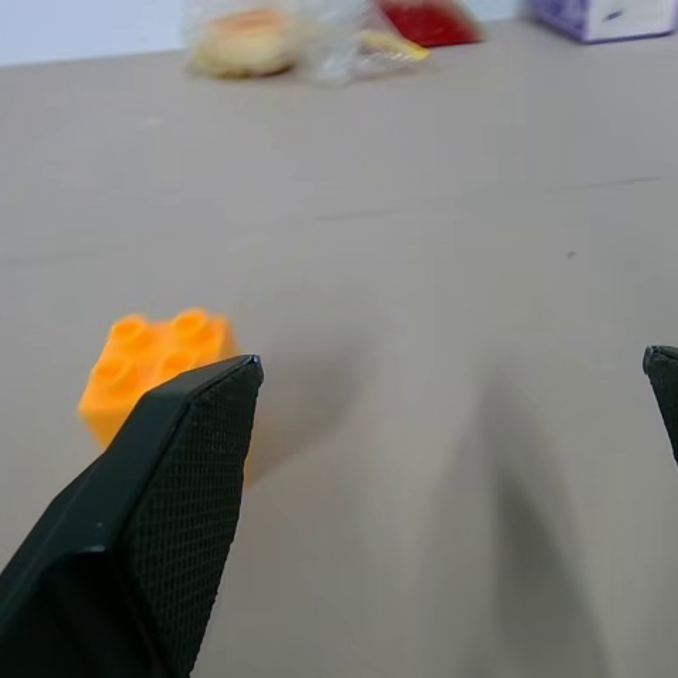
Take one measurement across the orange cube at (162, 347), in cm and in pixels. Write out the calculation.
Physical size ≈ 4.0 cm
Edges: (78, 408), (210, 313)
Apparent size = √((210 - 78)² + (408 - 313)²) = 163 px
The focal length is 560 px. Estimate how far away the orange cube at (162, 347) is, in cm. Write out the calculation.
Distance = focal length × physical size / apparent size = 560 × 4.0 / 163 = 13.7 cm
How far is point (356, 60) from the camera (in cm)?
44.8
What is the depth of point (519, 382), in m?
0.185
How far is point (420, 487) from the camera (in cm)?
15.6
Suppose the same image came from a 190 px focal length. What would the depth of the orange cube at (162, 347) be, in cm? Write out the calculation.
Distance = focal length × physical size / apparent size = 190 × 4.0 / 163 = 4.7 cm
